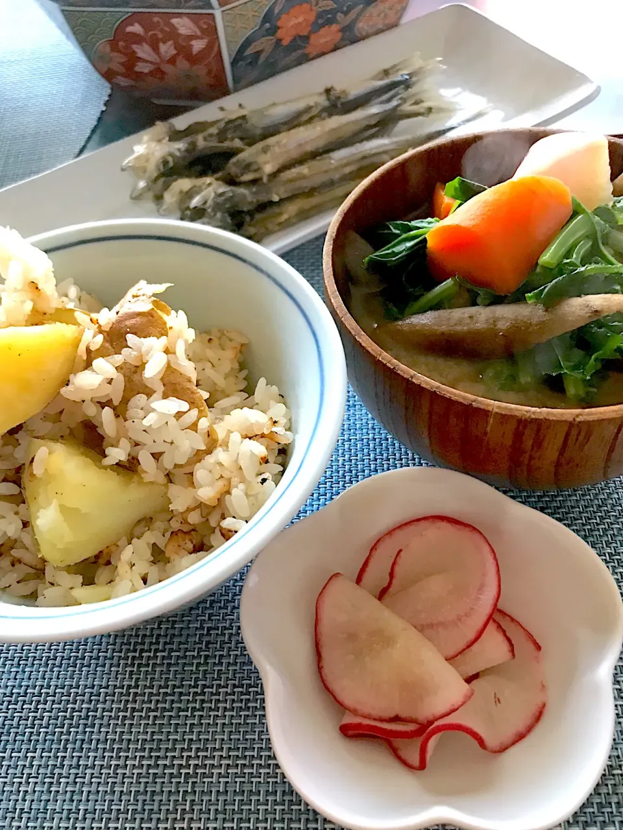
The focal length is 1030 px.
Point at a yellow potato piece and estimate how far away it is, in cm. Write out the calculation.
Location: (84, 503)
Endpoints: (26, 498), (167, 508)
Size in pixels = sqrt((167 - 26)^2 + (508 - 498)^2) = 141 px
True size ≈ 3.3 cm
Distance from the camera = focal length * true size / size in pixels = 1030 * 3.3 / 141 = 24.1 cm
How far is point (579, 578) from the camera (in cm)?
24.9
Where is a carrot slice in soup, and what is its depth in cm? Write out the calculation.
Location: (499, 233)
Endpoints: (431, 272), (569, 191)
Size in pixels = sqrt((569 - 431)^2 + (272 - 191)^2) = 160 px
True size ≈ 4.4 cm
Distance from the camera = focal length * true size / size in pixels = 1030 * 4.4 / 160 = 28.3 cm
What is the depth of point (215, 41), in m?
0.404
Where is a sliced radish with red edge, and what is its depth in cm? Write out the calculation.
Location: (491, 704)
Endpoints: (411, 768), (540, 661)
Size in pixels = sqrt((540 - 411)^2 + (768 - 661)^2) = 168 px
True size ≈ 3.9 cm
Distance from the camera = focal length * true size / size in pixels = 1030 * 3.9 / 168 = 23.9 cm
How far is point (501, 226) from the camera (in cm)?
27.8
